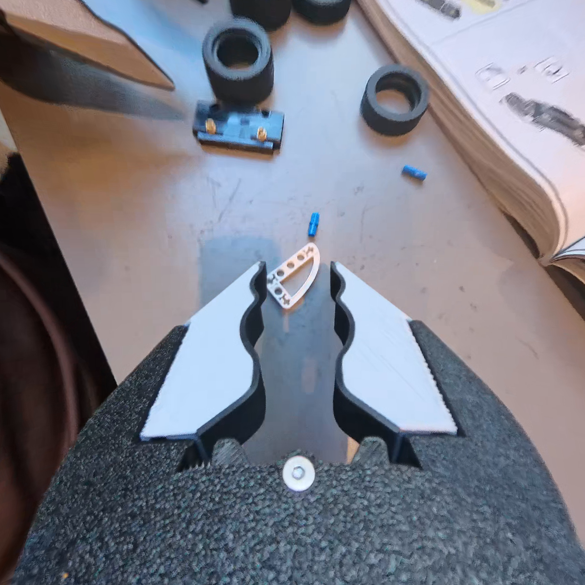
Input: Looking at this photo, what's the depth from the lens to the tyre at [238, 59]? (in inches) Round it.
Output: ~8 in.
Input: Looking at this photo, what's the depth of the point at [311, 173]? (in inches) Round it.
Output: ~7 in.
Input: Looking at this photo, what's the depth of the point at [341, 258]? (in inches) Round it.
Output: ~7 in.
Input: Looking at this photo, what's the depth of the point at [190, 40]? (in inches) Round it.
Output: ~8 in.
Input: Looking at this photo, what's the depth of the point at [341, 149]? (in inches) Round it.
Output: ~7 in.
